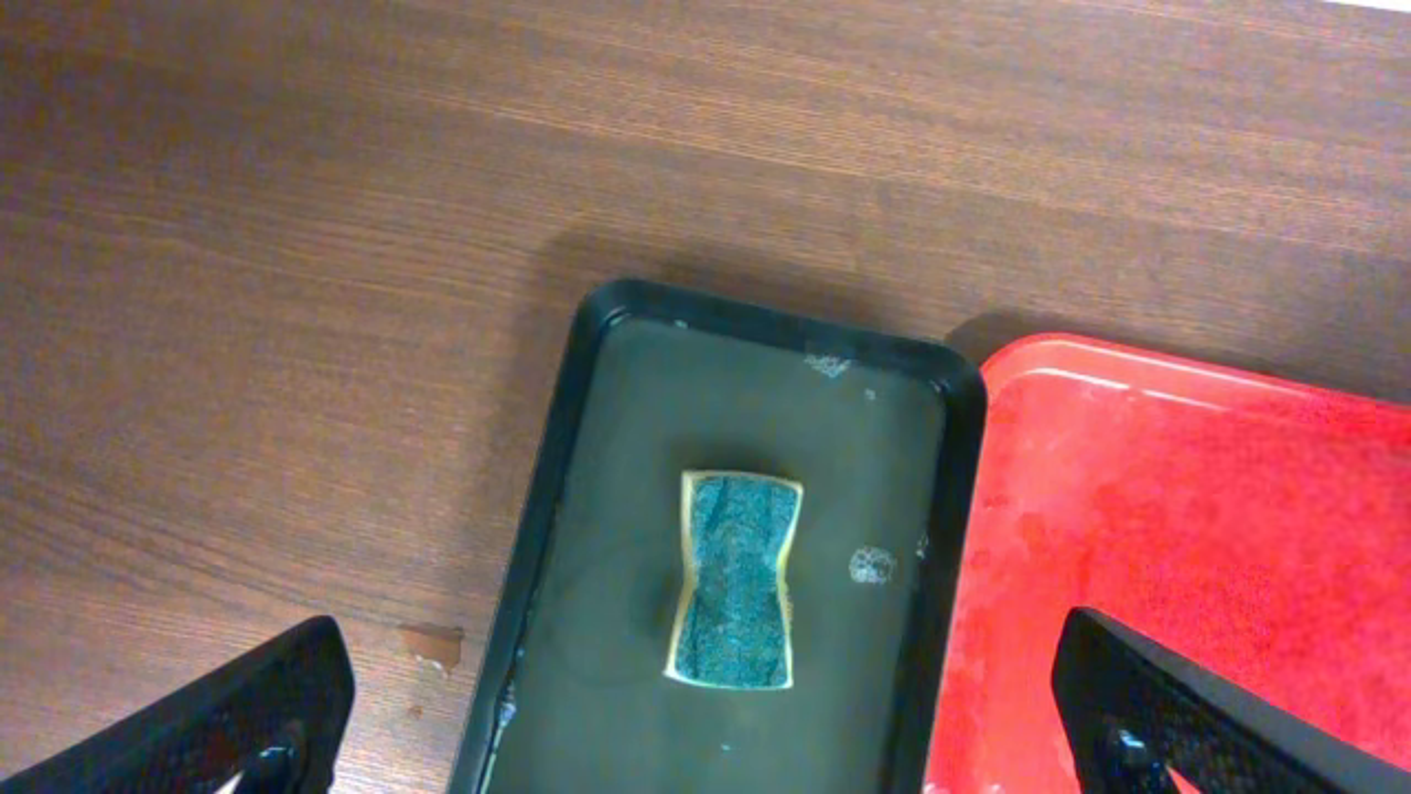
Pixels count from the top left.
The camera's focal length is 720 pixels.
How wide is the sponge located at column 733, row 651, so I know how far to open the claw?
Answer: 0.046 m
distance from camera to the sponge located at column 733, row 651?
Answer: 0.305 m
Along its longest axis, how long is the sponge located at column 733, row 651?
Answer: 0.091 m
